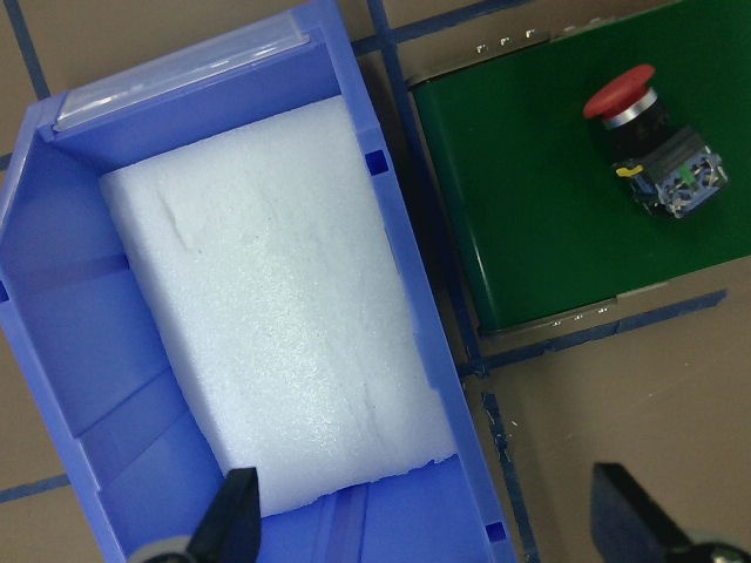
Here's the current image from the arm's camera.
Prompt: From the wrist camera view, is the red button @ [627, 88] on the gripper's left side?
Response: No

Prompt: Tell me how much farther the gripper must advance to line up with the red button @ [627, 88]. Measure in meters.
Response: 0.132 meters

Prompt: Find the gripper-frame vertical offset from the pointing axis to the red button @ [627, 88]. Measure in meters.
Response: 0.144 meters up

